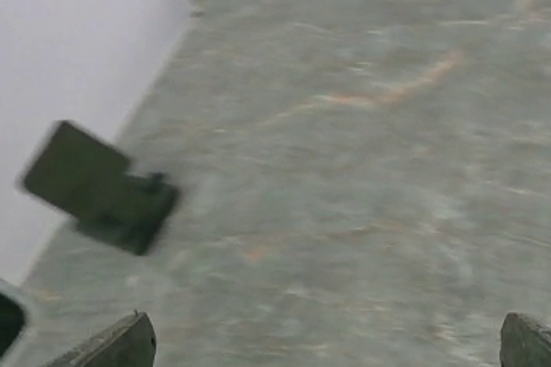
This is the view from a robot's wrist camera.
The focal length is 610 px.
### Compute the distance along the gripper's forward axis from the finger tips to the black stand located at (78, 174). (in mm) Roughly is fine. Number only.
286

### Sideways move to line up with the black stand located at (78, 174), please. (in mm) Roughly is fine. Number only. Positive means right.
-204

